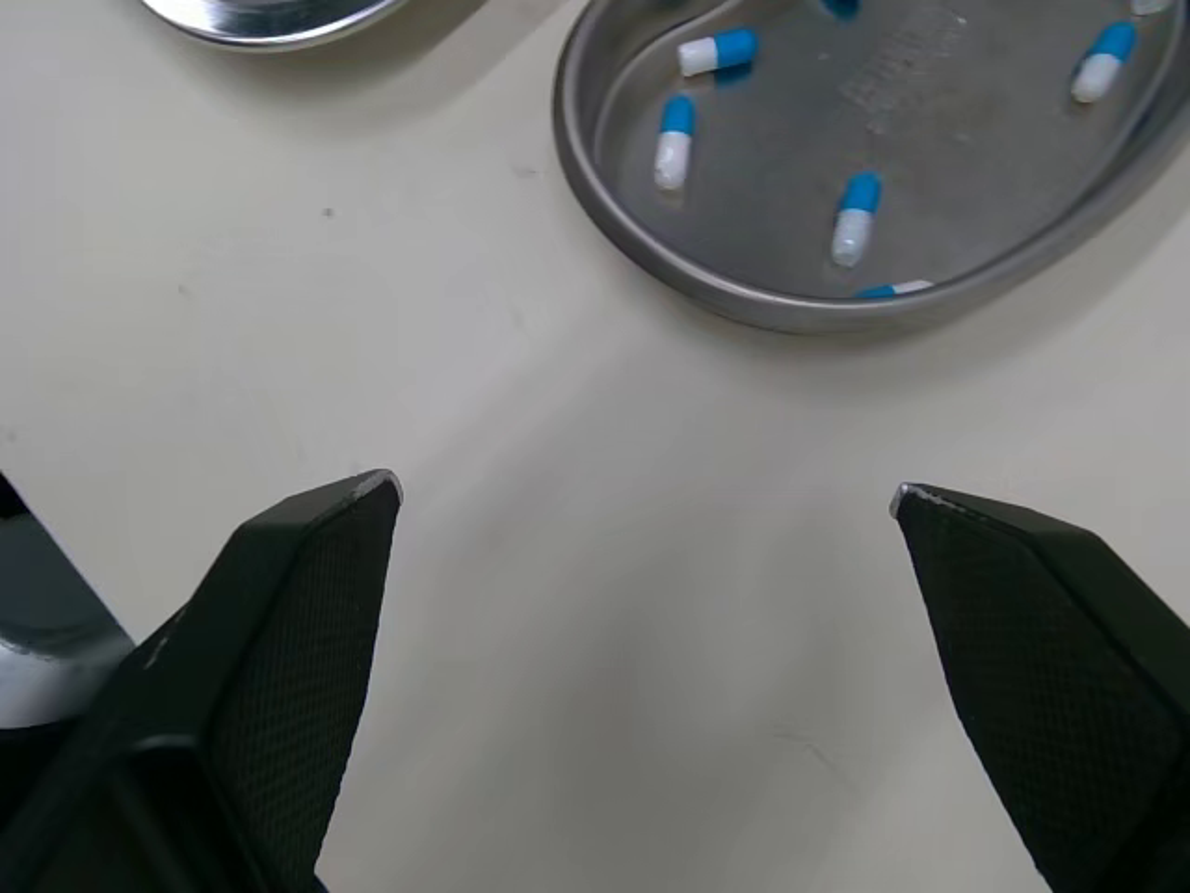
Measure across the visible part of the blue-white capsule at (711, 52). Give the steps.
Physical size ≈ 1.9 cm
Edges: (680, 59), (758, 42)
Size in the image = sqrt((758 - 680)^2 + (59 - 42)^2) = 80 px
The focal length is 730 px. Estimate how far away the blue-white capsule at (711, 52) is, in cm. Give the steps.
Depth = focal length * physical size / size in the image = 730 * 1.9 / 80 = 17.3 cm
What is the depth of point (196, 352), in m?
0.181
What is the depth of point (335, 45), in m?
0.194
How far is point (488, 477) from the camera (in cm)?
16.4
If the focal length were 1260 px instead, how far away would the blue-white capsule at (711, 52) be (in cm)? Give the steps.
Depth = focal length * physical size / size in the image = 1260 * 1.9 / 80 = 29.9 cm
